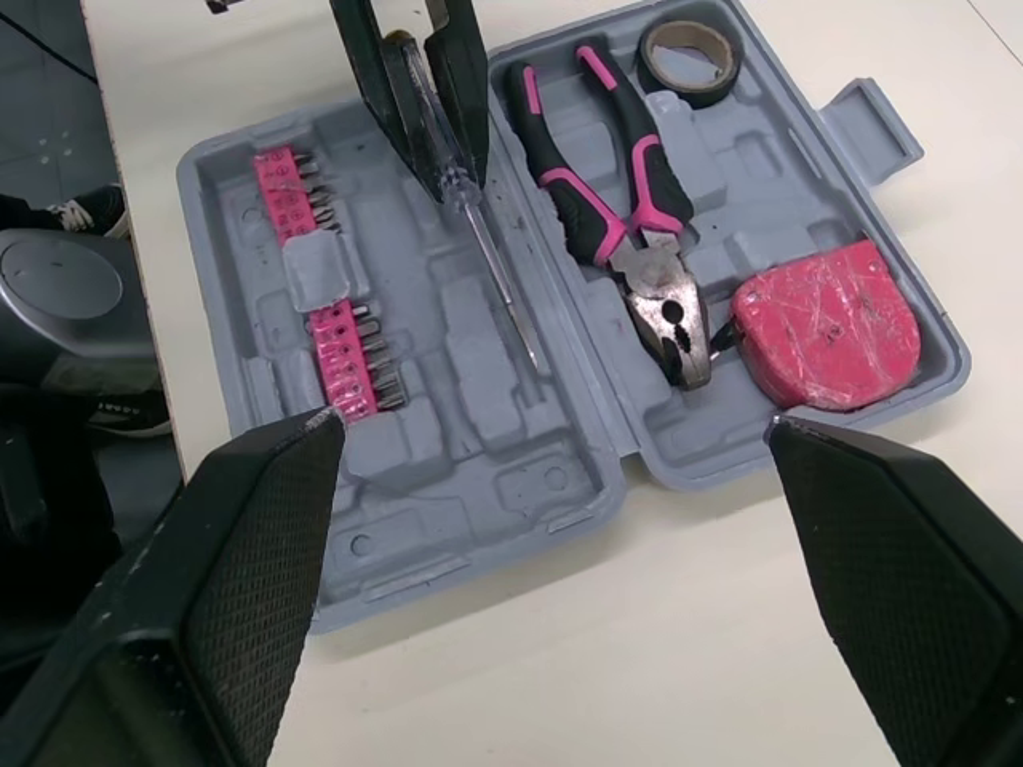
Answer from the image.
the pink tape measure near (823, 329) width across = 0.058 m.
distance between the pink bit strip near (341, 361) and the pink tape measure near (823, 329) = 0.166 m.
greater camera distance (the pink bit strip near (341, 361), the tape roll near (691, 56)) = The tape roll.
